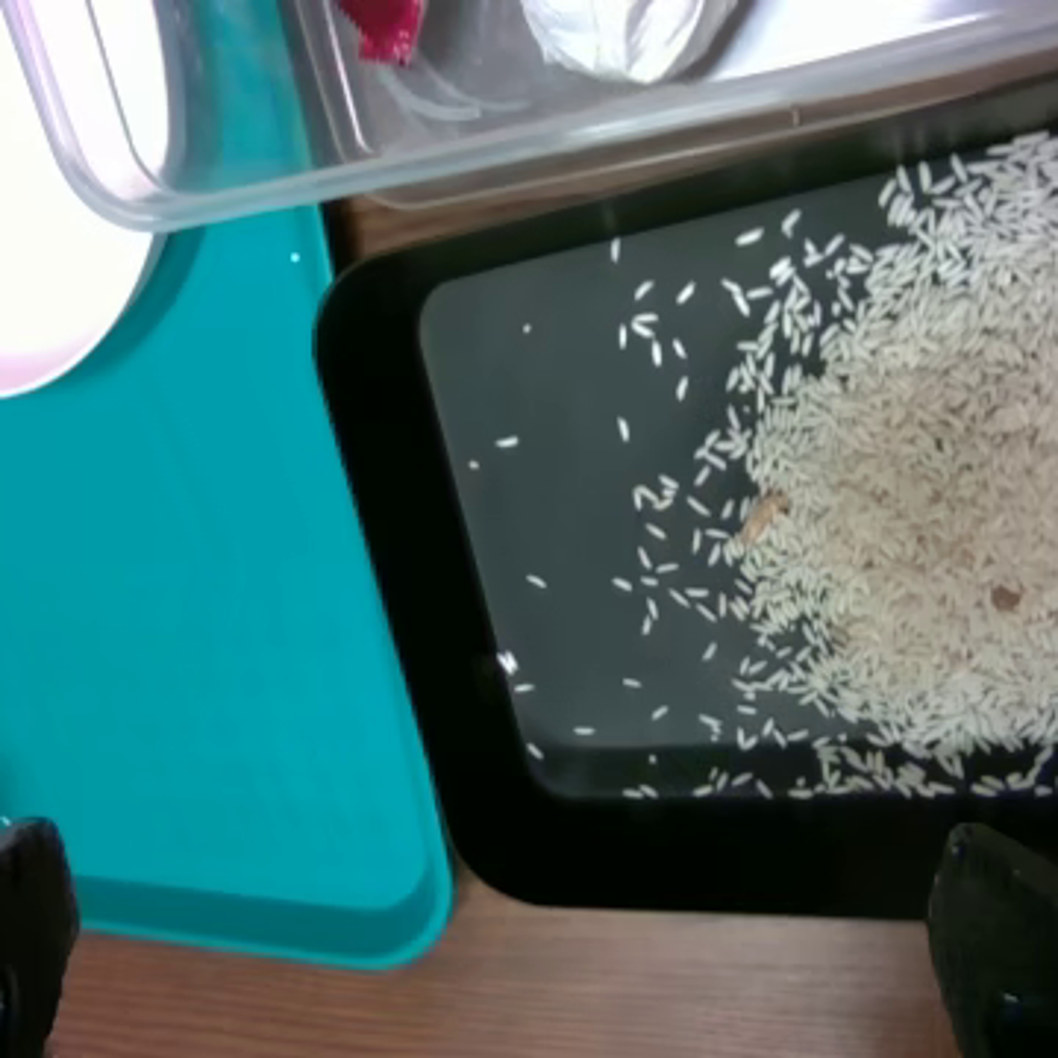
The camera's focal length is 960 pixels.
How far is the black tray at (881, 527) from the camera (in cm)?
24.0
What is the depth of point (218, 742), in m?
0.353
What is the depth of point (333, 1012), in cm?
37.8
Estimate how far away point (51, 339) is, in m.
0.310
